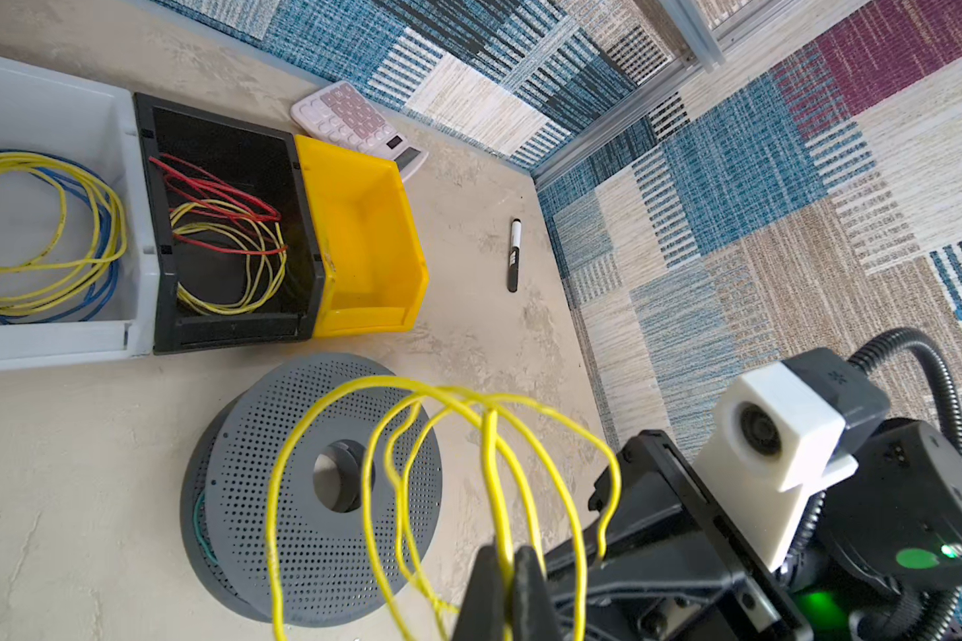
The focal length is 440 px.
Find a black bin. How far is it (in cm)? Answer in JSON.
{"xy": [248, 153], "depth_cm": 41.6}
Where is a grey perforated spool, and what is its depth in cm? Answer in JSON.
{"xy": [327, 579], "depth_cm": 33.0}
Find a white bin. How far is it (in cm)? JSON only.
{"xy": [10, 98], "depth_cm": 29.8}
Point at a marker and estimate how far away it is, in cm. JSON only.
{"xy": [512, 271], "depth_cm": 74.6}
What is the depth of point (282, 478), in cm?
33.3
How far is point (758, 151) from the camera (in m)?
0.70
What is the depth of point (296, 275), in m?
0.41
